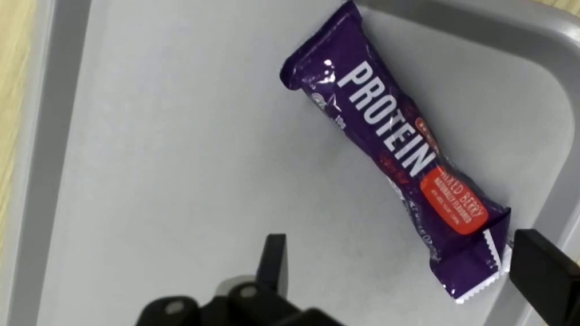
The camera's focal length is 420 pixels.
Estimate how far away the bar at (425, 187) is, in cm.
20.3
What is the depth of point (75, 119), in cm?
25.0
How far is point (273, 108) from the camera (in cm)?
22.7
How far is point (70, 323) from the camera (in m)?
0.283
